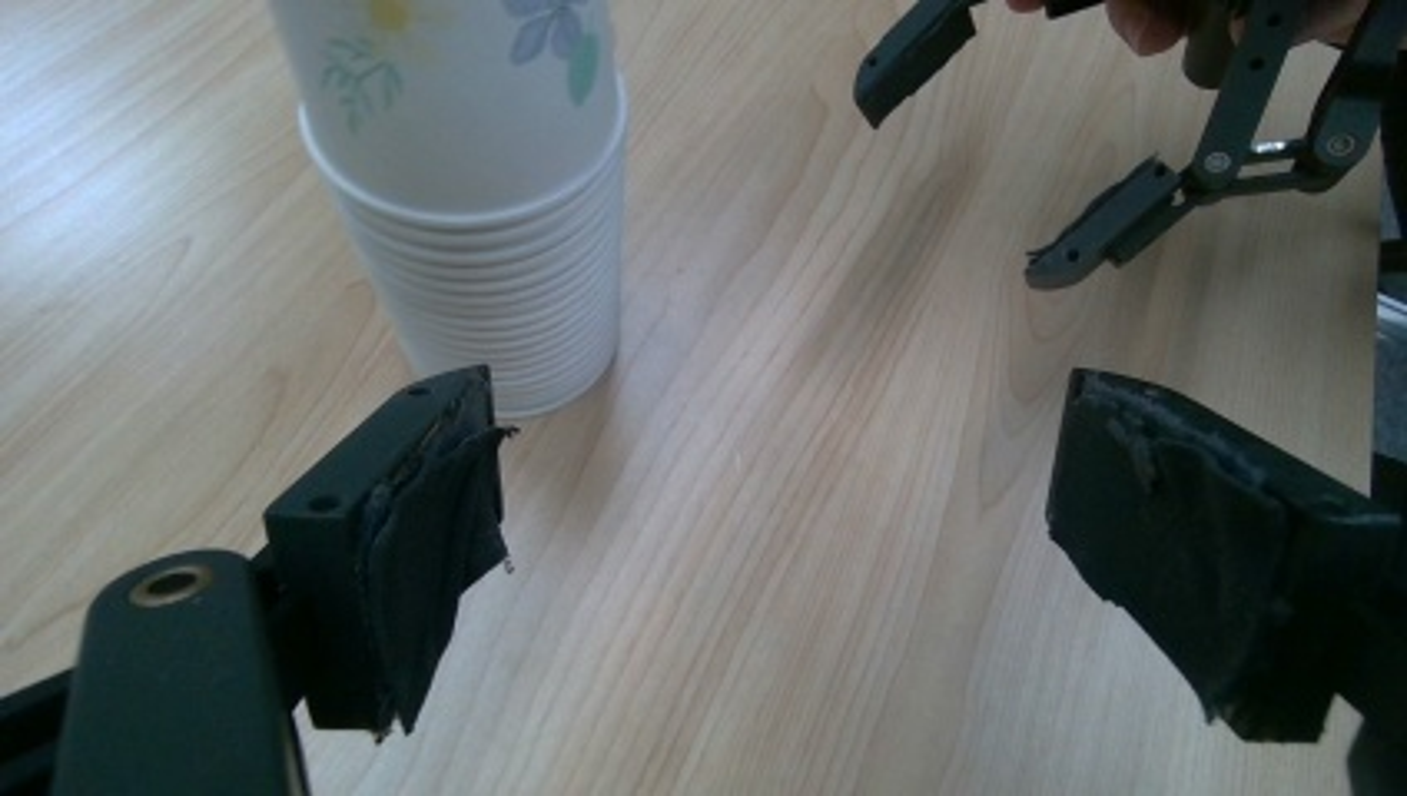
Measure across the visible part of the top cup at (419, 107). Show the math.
Physical size ≈ 6.2 cm
Edge pixels: (303, 107), (618, 107)
Size in the image = 618 - 303 = 315 px
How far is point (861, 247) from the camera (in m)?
0.28
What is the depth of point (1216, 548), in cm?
7.2
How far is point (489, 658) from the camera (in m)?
0.20
